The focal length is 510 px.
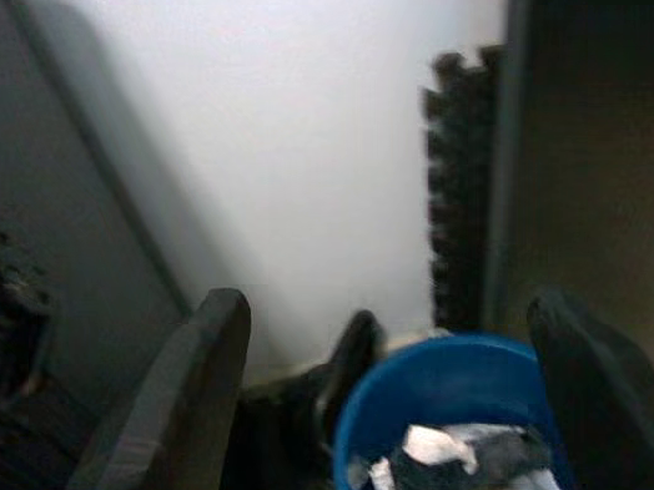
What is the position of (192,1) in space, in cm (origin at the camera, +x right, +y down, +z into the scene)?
(-12.8, -23.3, 47.5)

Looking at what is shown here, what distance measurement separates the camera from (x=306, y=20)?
50.3 centimetres

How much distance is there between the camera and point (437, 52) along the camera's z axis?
544 millimetres

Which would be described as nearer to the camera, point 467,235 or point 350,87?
point 350,87

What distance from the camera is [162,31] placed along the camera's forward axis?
1.614 feet

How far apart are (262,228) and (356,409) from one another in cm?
27.1

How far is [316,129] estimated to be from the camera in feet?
1.963

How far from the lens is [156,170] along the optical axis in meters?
0.613

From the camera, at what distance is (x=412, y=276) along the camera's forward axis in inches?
32.45

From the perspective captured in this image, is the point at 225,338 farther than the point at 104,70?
No

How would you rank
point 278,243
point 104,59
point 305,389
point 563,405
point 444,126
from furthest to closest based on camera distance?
point 305,389 > point 278,243 > point 444,126 > point 104,59 > point 563,405

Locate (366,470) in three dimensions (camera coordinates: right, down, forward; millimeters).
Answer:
(50, 288, 646)

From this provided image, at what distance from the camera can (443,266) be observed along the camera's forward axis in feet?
2.625

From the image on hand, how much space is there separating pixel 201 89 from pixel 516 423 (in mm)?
616

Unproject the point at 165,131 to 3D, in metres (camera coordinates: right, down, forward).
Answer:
(-0.184, -0.129, 0.575)

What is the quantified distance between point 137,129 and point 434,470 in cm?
55.2

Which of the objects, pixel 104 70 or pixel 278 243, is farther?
pixel 278 243

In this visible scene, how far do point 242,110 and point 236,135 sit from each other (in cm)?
3.4

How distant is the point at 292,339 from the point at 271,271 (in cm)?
18.5

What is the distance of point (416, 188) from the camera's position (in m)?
0.684

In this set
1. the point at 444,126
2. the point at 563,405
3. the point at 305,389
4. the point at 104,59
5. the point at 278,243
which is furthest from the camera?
the point at 305,389

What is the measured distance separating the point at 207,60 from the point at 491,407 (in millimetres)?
594

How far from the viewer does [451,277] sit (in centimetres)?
80.6
